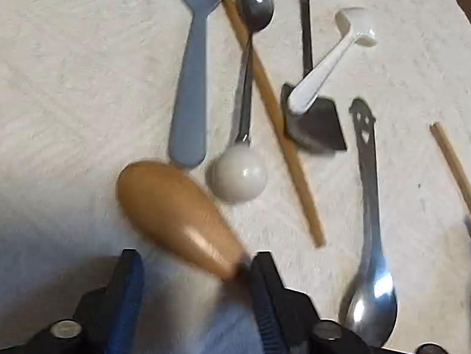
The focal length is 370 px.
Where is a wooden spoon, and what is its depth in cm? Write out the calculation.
Pixel: (178, 216)
Endpoints: (126, 166), (238, 276)
Size in the image = √((238 - 126)² + (276 - 166)²) = 157 px
Actual size ≈ 5.9 cm
Depth = focal length × actual size / size in the image = 370 × 5.9 / 157 = 13.9 cm
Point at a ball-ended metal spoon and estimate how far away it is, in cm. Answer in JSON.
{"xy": [246, 94], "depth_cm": 17.1}
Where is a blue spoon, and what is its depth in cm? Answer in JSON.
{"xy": [196, 47], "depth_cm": 17.7}
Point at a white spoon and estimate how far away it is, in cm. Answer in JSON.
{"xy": [335, 59], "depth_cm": 20.0}
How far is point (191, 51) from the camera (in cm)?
17.5
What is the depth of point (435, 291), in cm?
15.0
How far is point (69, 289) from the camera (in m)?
0.119
